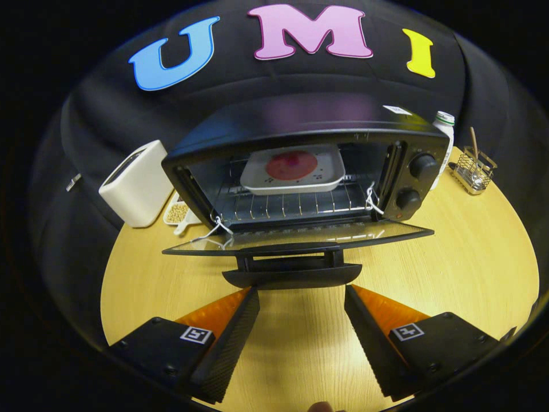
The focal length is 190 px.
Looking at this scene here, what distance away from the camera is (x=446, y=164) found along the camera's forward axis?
0.344 meters

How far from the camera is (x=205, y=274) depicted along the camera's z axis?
0.270 metres

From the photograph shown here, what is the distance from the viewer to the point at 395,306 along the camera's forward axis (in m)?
0.086

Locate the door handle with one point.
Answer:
(293, 276)

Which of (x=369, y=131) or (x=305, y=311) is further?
(x=305, y=311)

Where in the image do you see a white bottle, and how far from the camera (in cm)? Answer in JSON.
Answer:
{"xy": [447, 127], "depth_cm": 20.0}

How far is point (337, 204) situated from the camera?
0.254 meters

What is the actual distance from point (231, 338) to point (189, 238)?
295mm

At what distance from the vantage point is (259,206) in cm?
28.4

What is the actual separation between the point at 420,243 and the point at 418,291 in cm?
9.2

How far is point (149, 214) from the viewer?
39.9 cm

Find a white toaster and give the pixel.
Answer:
(135, 183)

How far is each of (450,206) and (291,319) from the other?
0.379 meters

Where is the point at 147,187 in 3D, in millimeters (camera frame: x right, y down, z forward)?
(-326, -57, 393)

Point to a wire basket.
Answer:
(474, 170)

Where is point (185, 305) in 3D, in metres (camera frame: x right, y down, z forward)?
(-0.150, 0.175, 0.235)

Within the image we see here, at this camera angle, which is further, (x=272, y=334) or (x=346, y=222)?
(x=346, y=222)

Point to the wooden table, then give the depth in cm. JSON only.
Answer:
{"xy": [447, 252], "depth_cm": 19.6}

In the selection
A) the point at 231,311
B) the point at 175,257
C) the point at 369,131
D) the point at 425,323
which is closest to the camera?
the point at 425,323

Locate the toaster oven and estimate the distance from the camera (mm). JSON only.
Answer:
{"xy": [304, 171], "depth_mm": 274}

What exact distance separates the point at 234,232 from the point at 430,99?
34.03 inches

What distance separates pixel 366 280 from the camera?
21.3 centimetres

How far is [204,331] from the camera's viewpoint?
0.071m
